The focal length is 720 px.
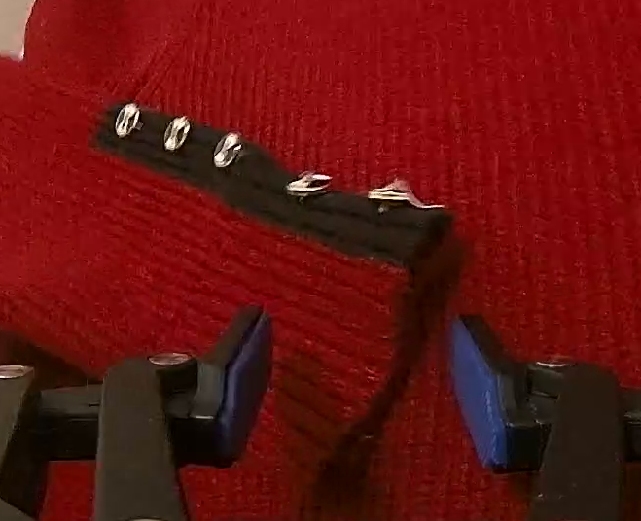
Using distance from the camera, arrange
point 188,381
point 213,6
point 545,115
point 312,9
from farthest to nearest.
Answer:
point 213,6
point 312,9
point 545,115
point 188,381

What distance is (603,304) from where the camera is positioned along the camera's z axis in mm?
153

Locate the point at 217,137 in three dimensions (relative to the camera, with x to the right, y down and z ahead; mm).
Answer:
(-33, -39, 229)

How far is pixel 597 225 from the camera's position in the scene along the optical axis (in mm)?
161

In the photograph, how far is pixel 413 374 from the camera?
159 mm

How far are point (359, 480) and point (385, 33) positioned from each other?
0.474 ft

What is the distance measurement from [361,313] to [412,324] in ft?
0.040

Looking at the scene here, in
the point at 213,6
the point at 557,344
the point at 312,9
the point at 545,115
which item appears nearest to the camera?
the point at 557,344

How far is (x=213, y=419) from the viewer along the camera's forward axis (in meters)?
0.096

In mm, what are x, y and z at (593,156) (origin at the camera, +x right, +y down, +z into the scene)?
(66, -24, 167)

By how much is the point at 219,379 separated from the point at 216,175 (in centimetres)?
12.6

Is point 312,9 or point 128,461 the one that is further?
point 312,9

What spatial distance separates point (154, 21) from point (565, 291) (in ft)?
0.785

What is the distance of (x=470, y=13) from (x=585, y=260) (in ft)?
0.304

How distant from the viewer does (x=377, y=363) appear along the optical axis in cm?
15.5

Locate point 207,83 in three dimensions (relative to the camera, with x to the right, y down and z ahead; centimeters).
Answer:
(-4.3, -6.6, 26.8)

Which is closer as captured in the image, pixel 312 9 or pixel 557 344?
pixel 557 344

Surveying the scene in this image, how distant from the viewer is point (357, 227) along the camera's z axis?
17.6 cm

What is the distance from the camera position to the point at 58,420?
91mm

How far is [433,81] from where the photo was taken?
8.23 inches

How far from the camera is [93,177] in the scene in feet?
0.819

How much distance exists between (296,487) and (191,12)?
0.737 ft

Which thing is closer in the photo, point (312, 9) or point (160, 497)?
point (160, 497)
